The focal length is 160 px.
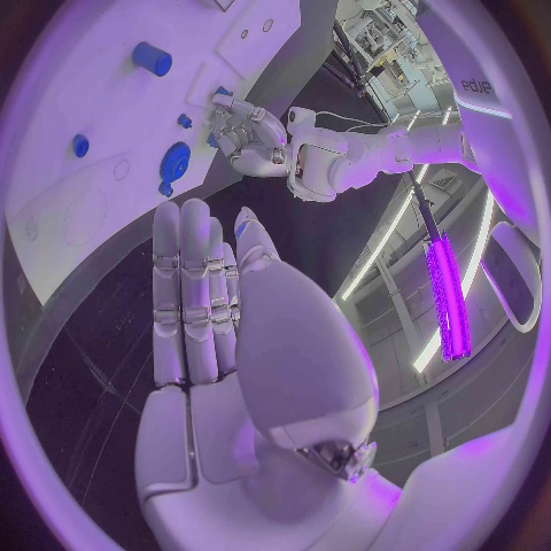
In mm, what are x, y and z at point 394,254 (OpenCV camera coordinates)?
(2590, -347, 2611)

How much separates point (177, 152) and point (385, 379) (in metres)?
3.129

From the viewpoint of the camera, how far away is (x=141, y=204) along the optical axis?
0.200 metres

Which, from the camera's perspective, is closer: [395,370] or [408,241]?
[395,370]

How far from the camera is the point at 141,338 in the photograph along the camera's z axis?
572 millimetres

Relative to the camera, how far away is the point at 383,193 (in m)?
1.158

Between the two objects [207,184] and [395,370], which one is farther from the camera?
[395,370]

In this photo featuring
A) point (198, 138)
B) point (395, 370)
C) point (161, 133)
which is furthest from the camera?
point (395, 370)

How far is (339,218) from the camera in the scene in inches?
47.88

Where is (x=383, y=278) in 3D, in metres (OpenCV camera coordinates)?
(2.020, 0.047, 2.315)

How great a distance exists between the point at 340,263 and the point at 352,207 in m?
0.422

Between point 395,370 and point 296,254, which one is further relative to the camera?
point 395,370

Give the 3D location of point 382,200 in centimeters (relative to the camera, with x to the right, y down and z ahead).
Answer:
(106.9, -56.8, 117.6)

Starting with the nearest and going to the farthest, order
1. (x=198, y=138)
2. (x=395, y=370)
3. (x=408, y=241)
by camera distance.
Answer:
(x=198, y=138)
(x=395, y=370)
(x=408, y=241)

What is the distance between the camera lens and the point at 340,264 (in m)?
1.336

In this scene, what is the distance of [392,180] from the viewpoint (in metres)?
1.121

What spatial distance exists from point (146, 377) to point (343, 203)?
1.622 m

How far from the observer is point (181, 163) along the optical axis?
212mm

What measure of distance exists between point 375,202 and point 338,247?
1.712 ft

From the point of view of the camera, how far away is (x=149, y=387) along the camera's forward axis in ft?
1.710

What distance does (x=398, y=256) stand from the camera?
2548 mm

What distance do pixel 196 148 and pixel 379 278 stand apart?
3282mm

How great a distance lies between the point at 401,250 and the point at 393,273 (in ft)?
1.518
